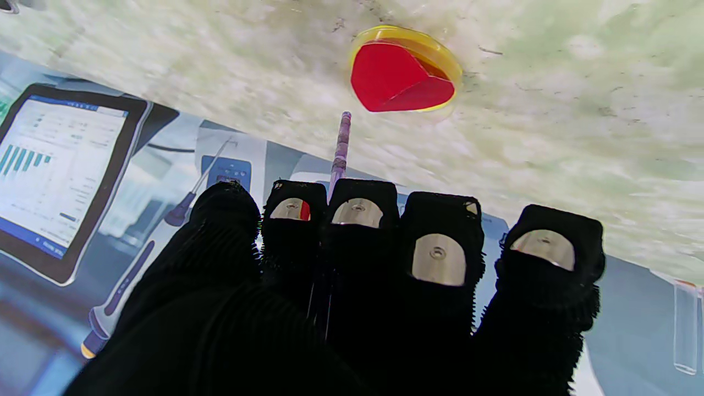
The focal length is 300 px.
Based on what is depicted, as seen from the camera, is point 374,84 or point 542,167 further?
point 542,167

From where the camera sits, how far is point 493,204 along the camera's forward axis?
380 millimetres

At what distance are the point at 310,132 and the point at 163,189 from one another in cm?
33.1

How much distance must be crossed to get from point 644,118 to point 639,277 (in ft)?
1.215

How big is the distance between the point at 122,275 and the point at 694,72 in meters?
0.664

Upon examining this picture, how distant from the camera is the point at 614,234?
32.5 centimetres

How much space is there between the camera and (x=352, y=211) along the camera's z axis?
0.082 meters

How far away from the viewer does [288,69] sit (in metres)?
0.271

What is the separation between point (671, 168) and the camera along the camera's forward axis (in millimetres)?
203

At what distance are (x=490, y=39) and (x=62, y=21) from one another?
488 mm

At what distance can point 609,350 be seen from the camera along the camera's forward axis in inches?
15.30

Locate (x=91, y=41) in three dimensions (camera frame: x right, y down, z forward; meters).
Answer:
(-0.335, -0.201, 0.384)

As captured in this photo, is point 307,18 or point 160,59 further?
point 160,59

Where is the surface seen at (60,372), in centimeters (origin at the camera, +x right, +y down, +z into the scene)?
(-42.9, 26.1, 43.9)

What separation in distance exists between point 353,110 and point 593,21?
0.192m

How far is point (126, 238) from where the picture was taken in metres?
0.513

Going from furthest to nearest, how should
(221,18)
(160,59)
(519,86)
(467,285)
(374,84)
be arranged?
(160,59), (221,18), (374,84), (519,86), (467,285)

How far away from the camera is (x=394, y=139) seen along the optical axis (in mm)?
320

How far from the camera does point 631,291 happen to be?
41.1cm

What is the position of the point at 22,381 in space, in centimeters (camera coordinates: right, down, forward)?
(-49.3, 28.0, 44.2)

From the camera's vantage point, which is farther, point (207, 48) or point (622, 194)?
point (207, 48)

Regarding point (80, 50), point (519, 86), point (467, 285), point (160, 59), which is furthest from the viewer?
point (80, 50)

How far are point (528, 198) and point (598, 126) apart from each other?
0.141m
